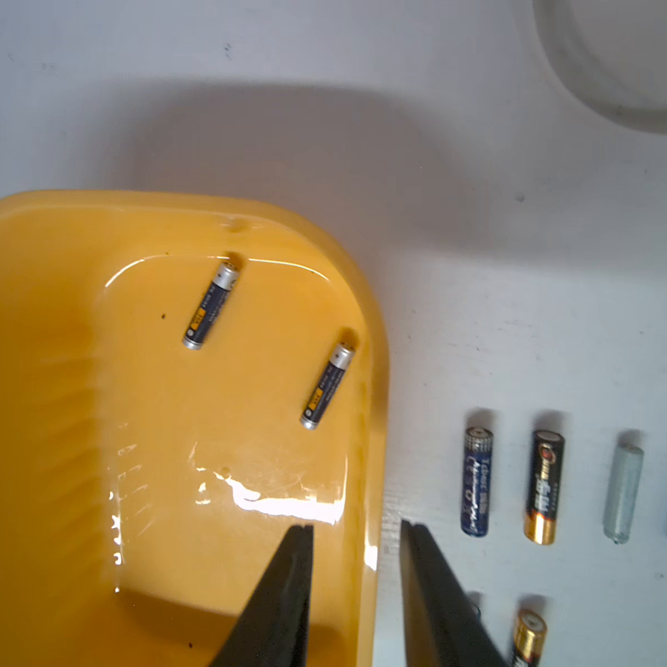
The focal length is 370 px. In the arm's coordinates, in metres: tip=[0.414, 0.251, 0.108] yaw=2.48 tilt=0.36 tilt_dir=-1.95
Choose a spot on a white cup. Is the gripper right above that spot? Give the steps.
White cup: pixel (655, 70)
Spot straight below the gripper: (362, 482)
Error right in the picture ≈ 0.116 m
Error up in the picture ≈ 0.144 m
Picture right, in the arm's axes = (cos(yaw), sin(yaw)) = (cos(2.48), sin(2.48)) = (-0.789, 0.614)
Picture up, in the arm's axes = (-sin(yaw), cos(yaw)) = (-0.614, -0.789)
Move = error right * picture right + error up * picture up = 0.116 * (-0.789, 0.614) + 0.144 * (-0.614, -0.789) = (-0.180, -0.042) m
Target = tip + move = (0.414, 0.251) + (-0.180, -0.042) = (0.234, 0.209) m
Distance to move = sqrt((-0.180)^2 + (-0.042)^2) = 0.185 m
Lined up (within 0.02 m)? 0.185 >= 0.02, so no
